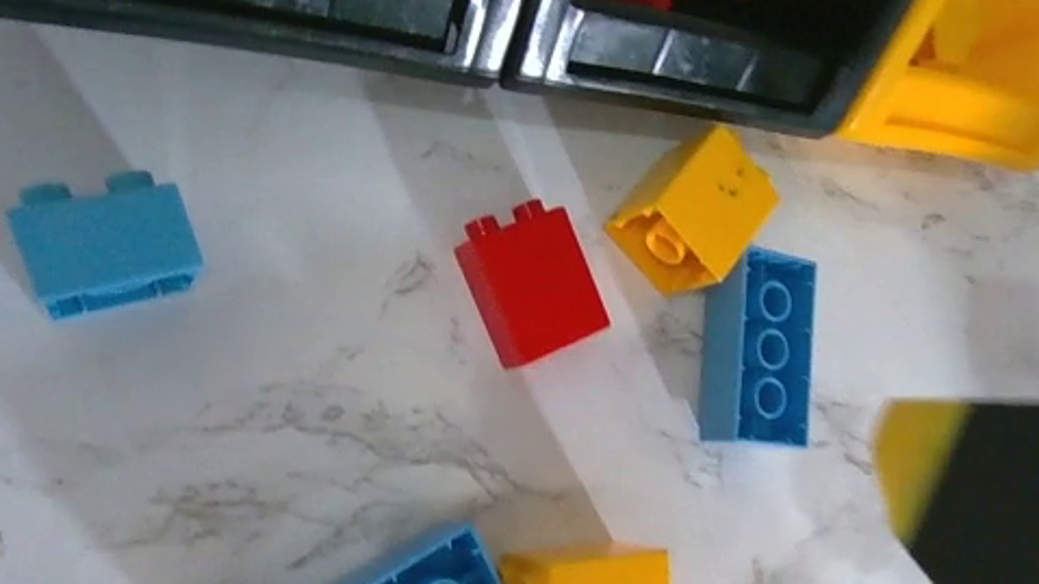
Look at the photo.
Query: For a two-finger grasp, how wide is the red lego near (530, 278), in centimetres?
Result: around 3.5 cm
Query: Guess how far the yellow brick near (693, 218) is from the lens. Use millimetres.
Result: around 252 mm
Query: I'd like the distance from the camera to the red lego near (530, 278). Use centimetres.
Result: around 24.1 cm
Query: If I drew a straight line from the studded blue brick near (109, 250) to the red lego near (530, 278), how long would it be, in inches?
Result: around 4.1 in
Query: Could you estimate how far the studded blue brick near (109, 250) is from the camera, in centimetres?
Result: around 17.3 cm
